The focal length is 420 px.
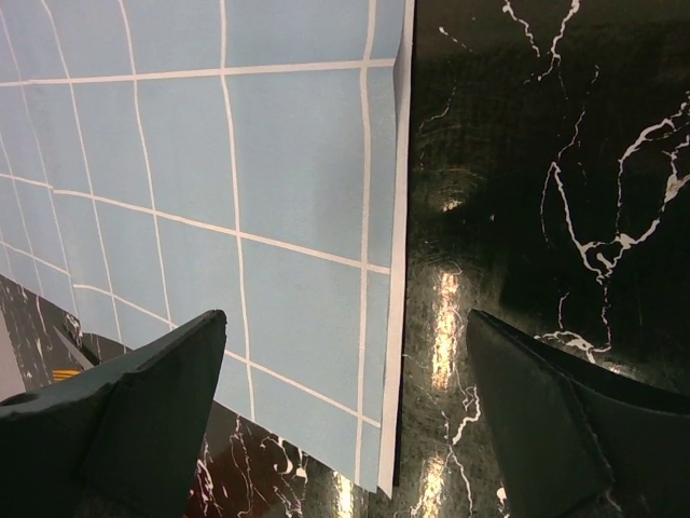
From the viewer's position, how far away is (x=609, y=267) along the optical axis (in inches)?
5.23

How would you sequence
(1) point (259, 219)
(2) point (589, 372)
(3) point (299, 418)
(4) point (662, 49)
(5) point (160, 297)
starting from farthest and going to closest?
(5) point (160, 297)
(3) point (299, 418)
(1) point (259, 219)
(4) point (662, 49)
(2) point (589, 372)

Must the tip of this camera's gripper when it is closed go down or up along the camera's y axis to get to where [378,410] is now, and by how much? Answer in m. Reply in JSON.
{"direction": "down", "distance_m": 0.053}

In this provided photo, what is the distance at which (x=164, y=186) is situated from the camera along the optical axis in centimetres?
26.1

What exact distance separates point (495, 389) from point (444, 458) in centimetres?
8.9

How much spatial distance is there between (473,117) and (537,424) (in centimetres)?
10.0

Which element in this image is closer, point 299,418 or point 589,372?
point 589,372

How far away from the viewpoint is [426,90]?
15.1 cm

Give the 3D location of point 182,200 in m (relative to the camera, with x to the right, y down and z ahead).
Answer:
(-0.100, -0.038, 0.254)

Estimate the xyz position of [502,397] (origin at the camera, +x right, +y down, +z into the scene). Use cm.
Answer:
(4.2, 3.7, 11.6)

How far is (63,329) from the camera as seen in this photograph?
44.6cm

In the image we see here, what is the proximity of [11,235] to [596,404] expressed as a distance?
565mm

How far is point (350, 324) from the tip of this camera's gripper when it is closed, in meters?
0.054

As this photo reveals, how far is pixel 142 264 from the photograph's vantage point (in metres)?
0.304

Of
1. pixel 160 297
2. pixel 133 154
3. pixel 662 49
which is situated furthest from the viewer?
pixel 160 297

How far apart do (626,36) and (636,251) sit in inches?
2.42

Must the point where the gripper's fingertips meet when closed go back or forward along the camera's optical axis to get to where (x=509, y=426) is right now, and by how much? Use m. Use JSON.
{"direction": "back", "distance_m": 0.038}

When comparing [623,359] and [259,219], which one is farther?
[259,219]

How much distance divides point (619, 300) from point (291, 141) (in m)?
0.144

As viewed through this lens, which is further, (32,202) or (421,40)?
(32,202)

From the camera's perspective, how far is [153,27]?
226mm

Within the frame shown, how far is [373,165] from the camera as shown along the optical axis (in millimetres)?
172

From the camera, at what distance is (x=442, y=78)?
5.78 inches

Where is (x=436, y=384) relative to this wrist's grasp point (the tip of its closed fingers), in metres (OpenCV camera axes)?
(0.040, 0.034, 0.036)

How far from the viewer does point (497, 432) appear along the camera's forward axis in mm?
120

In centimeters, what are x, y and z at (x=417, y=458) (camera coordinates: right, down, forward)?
(3.3, 9.4, 20.3)

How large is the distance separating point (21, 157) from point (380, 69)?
1.253 ft
